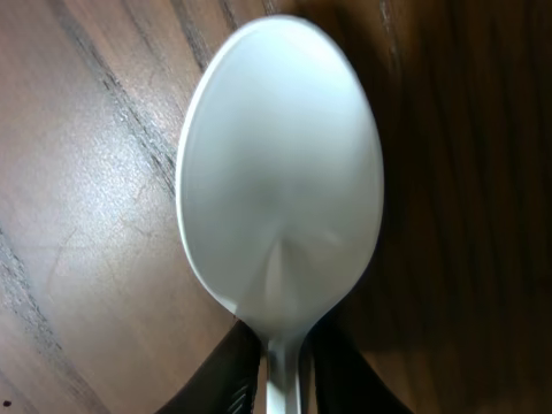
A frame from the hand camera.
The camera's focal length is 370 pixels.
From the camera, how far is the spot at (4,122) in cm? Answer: 7.4 cm
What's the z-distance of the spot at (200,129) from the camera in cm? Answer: 7.0 cm
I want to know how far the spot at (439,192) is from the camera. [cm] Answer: 7.8 cm
